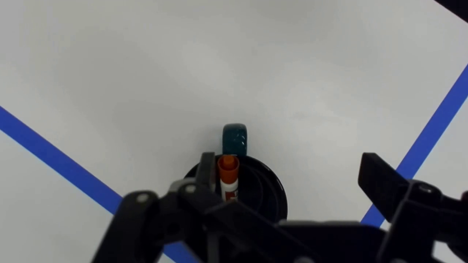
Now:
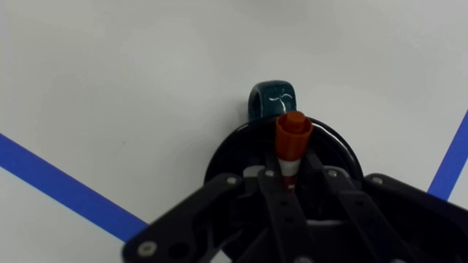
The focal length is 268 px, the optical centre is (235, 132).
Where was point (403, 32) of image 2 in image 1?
[359, 80]
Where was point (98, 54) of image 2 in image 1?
[117, 88]
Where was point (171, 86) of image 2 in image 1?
[169, 114]
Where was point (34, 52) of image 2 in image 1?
[74, 84]
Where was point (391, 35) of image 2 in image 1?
[348, 81]
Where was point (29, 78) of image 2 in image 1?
[69, 103]
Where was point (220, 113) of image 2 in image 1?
[203, 137]
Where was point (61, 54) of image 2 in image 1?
[92, 87]
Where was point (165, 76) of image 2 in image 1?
[164, 107]
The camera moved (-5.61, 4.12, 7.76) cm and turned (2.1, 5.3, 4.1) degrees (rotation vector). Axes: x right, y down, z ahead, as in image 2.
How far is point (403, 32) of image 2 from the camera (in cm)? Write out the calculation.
Same point in image 1: (359, 80)
Lens distortion: small
Corrected for the turn = (359, 80) rotated by (-2.1, -5.3, -4.1) degrees = (326, 84)
Parallax in x = 326 − 403 = -77 px
Pixels from centre = 326 − 235 = 91 px
Depth = (focal length × move right − pixels from centre × move ahead) ÷ parallax = (268 × (-5.61) − 91 × 7.76) ÷ (-77) = (-1503.48 − 706.16) ÷ (-77) = -2209.64 ÷ (-77) = 28.7 cm
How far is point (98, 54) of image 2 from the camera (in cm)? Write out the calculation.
Same point in image 1: (117, 88)
Lens distortion: small
Corrected for the turn = (117, 88) rotated by (-2.1, -5.3, -4.1) degrees = (84, 106)
Parallax in y = 106 − 54 = 52 px
Pixels from centre = 106 − 132 = -26 px
Depth = (focal length × move down − pixels from centre × move ahead) ÷ parallax = (268 × 4.12 − (-26) × 7.76) ÷ 52 = (1104.16 − (-201.76)) ÷ 52 = 1305.92 ÷ 52 = 25.1 cm
